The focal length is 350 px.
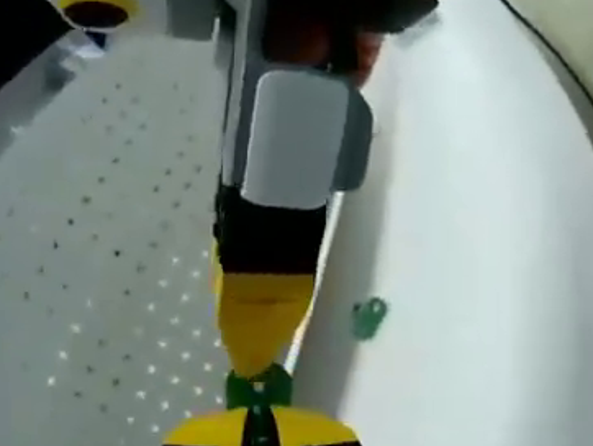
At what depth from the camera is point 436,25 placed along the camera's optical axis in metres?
0.632

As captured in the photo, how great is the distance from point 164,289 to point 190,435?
245mm

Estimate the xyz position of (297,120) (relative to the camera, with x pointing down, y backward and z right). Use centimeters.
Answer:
(-2.2, -7.1, 0.0)

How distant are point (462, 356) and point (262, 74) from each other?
0.264m

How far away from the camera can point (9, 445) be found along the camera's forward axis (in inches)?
6.30

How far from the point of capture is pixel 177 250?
0.324 metres

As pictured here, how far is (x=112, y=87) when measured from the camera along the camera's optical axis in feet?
1.039

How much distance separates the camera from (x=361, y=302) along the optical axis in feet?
1.207

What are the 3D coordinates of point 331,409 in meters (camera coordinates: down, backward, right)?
(0.178, -0.301, 0.038)

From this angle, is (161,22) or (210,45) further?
(210,45)

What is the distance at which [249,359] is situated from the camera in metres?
0.105

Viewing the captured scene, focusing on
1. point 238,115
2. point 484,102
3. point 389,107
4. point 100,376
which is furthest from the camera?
point 389,107

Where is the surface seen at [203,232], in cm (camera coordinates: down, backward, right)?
(0.9, -35.1, -9.5)

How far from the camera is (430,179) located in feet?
1.313

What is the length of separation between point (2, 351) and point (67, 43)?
3.013 metres

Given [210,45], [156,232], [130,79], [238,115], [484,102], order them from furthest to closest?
[210,45] → [484,102] → [130,79] → [156,232] → [238,115]

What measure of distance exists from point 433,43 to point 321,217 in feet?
2.233

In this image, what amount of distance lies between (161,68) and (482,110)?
0.404m

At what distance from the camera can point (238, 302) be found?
0.301 ft

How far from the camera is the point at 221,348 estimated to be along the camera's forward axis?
1.070 ft

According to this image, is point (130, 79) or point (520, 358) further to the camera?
point (130, 79)

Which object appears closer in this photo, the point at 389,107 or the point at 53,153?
the point at 53,153

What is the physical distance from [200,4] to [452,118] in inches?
16.62
